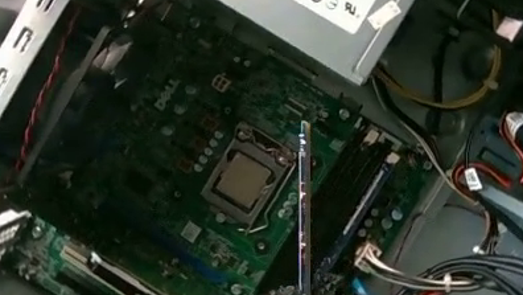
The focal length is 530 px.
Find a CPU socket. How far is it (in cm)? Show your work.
Pixel: (254, 168)
Edge pixels: (227, 214), (270, 138)
Span in pixels = √((270 - 227)² + (214 - 138)²) = 87 px
Actual span ≈ 6.5 cm
Depth = focal length × actual span / span in pixels = 530 × 6.5 / 87 = 39.6 cm
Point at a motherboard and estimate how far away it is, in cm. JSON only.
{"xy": [163, 199], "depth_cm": 40.1}
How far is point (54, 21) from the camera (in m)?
0.24
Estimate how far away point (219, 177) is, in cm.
39.2
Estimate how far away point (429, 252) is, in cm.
40.7
